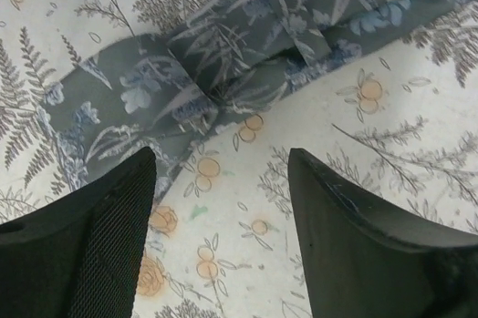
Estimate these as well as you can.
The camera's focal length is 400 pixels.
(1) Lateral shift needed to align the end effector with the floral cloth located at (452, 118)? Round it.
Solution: right by 11 centimetres
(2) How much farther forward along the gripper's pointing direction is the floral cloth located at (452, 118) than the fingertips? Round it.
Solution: 3 centimetres
